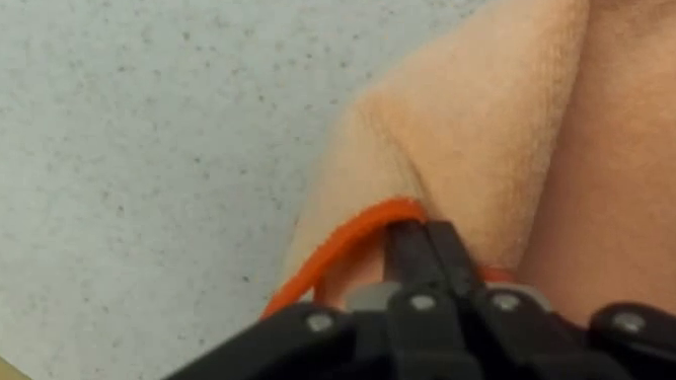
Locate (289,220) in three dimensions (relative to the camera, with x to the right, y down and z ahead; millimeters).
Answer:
(-18, 11, 271)

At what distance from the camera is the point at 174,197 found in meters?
0.28

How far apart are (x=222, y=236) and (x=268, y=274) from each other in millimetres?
22

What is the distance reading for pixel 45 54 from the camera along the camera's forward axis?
0.887 ft

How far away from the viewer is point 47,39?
269 mm

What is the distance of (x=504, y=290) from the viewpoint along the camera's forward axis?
0.13 meters

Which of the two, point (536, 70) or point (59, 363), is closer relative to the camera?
point (536, 70)

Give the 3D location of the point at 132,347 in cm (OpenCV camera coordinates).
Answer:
(-8.4, 6.4, 30.0)

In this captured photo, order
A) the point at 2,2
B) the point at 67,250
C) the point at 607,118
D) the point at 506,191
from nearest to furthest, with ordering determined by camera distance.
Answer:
the point at 506,191 → the point at 607,118 → the point at 2,2 → the point at 67,250

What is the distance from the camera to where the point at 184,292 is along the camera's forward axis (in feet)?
0.94

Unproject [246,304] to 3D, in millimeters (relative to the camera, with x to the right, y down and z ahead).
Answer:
(-35, 44, 285)

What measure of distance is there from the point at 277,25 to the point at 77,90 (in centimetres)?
8.2

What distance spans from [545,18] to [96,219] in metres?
0.18

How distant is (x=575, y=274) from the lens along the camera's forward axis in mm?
239

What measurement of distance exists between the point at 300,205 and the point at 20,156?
11.4 cm

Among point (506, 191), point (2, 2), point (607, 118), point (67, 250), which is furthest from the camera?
point (67, 250)

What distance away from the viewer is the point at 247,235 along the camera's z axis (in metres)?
0.28

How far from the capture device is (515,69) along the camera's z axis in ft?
0.65

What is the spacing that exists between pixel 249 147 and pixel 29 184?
0.309ft

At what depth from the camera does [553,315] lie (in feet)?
0.42

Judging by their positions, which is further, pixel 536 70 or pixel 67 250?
pixel 67 250

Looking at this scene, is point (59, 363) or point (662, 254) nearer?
point (662, 254)

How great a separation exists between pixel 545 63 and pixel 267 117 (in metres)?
0.10
